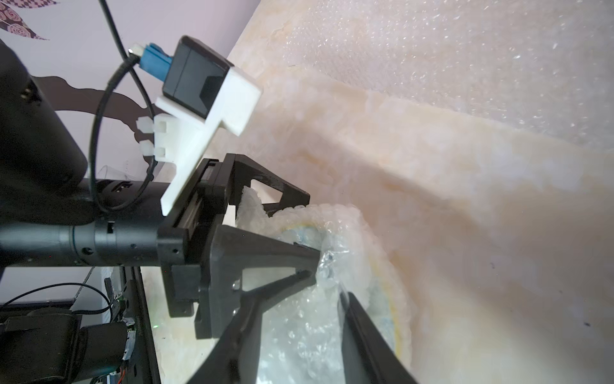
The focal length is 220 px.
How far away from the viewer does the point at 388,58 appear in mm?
242

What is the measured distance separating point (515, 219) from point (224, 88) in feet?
0.658

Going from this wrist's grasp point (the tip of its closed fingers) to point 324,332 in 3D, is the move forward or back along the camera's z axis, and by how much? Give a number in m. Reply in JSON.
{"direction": "forward", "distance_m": 0.034}

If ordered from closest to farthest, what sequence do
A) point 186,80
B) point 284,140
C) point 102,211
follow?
1. point 186,80
2. point 102,211
3. point 284,140

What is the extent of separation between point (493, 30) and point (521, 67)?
45mm

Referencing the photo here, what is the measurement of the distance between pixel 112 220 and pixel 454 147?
0.830ft

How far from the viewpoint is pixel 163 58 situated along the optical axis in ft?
0.374

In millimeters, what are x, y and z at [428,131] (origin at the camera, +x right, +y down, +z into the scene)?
(116, -47, 194)

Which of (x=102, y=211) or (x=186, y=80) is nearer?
(x=186, y=80)

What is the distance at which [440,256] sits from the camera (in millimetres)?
162

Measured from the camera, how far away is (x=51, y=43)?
1.246 feet

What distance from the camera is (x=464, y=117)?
181mm

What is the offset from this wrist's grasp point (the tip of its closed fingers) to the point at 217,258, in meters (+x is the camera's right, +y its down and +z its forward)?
(-0.042, -0.017, 0.012)

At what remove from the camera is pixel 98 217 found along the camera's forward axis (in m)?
0.131

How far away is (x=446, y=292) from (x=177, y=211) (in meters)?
0.188

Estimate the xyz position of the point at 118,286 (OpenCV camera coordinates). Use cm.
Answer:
(-35.8, 18.3, 42.2)

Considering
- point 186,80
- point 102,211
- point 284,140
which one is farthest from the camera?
point 284,140

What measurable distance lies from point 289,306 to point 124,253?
0.353 ft

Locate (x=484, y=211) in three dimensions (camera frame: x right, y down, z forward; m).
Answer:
(0.133, 0.016, 0.155)

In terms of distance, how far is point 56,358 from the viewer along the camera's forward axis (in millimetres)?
261

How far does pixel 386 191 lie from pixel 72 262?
0.768ft

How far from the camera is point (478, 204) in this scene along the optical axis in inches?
6.24

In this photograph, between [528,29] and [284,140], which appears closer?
[528,29]

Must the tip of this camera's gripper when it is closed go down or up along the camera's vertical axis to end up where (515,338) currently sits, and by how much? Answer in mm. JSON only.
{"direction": "down", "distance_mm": 35}

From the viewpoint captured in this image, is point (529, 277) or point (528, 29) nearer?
point (529, 277)

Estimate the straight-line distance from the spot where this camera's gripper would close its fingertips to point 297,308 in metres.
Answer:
0.043

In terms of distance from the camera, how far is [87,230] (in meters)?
0.129
